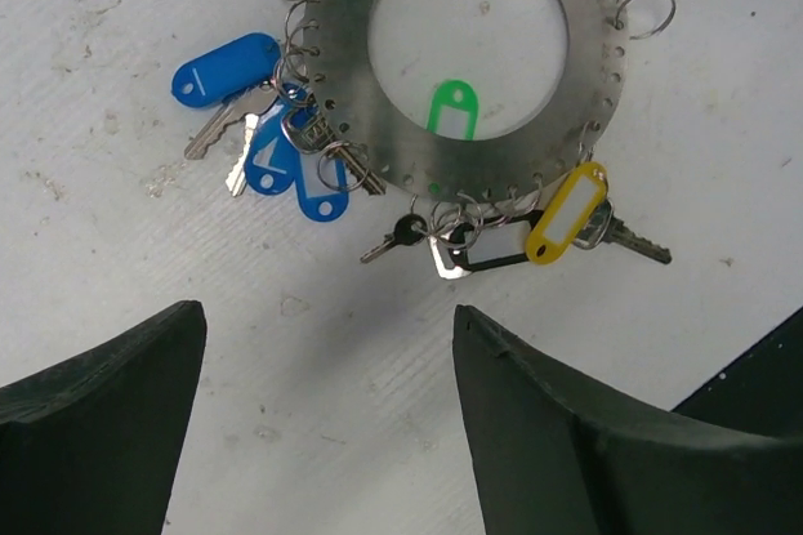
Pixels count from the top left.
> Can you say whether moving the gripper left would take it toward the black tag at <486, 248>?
no
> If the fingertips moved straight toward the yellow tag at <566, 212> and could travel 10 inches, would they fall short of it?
no
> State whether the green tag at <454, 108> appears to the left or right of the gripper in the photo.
right
